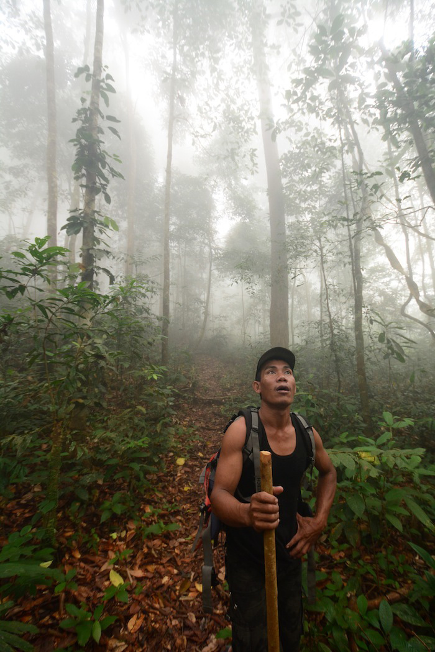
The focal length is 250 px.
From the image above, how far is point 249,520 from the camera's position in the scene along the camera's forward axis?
1567mm

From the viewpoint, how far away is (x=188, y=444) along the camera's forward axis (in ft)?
18.6

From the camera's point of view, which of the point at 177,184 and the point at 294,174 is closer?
the point at 294,174

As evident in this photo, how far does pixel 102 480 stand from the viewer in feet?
12.3

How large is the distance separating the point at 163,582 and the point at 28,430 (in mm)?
2998

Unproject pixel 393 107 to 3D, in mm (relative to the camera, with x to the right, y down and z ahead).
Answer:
(4414, -5489, 6309)

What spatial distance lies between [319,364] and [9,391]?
35.0 feet

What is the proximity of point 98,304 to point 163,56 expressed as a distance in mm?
16422

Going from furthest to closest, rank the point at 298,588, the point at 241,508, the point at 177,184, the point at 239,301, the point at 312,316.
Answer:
the point at 239,301, the point at 312,316, the point at 177,184, the point at 298,588, the point at 241,508

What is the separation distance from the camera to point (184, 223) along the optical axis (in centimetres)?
2030

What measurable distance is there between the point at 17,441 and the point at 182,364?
9054 mm

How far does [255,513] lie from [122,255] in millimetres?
28287

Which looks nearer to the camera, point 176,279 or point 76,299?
point 76,299

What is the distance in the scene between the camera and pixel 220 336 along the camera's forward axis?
19141 millimetres

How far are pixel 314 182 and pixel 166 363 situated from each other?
10.7 metres

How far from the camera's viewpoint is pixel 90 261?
211 inches

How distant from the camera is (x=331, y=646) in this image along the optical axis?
207 centimetres

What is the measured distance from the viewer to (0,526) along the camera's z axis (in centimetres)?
304

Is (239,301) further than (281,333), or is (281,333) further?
(239,301)

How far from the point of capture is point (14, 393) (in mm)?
3660

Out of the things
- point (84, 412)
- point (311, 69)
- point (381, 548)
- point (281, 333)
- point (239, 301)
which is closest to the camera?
point (381, 548)

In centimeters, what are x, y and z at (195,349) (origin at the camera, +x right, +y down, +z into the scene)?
(-156, 165, 1784)

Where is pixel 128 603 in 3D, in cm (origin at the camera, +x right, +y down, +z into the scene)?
(-91, 286, 259)
